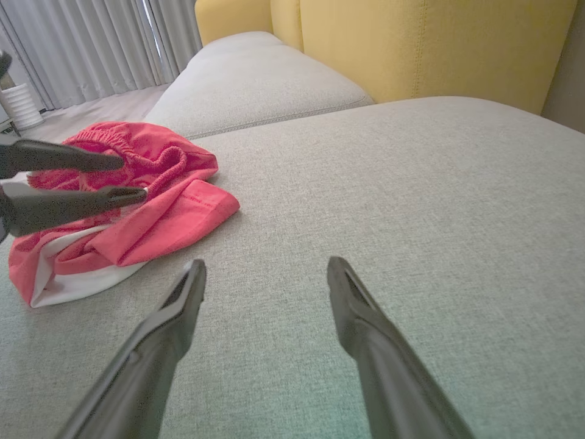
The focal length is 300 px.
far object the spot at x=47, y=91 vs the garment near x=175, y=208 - the spot at x=47, y=91
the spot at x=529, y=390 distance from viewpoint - 5.4 inches
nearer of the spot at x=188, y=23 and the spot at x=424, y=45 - the spot at x=424, y=45
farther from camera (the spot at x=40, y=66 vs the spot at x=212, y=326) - the spot at x=40, y=66
